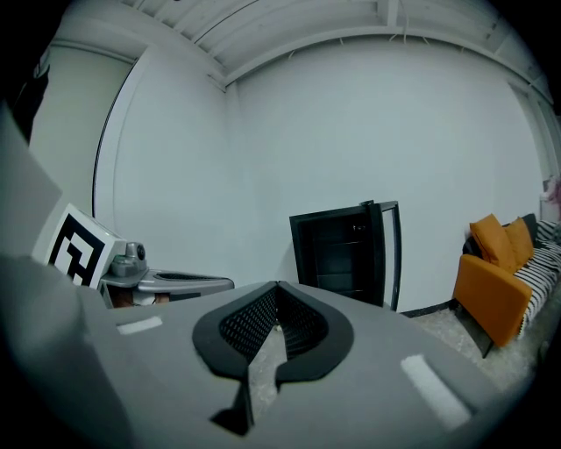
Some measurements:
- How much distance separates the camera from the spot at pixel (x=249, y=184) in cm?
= 112.8
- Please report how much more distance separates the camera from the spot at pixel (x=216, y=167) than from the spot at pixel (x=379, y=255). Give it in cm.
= 55.0
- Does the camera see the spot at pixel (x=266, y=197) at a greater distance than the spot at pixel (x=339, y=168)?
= Yes.
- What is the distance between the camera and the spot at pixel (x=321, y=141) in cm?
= 88.2
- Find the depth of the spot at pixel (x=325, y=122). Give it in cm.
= 84.9
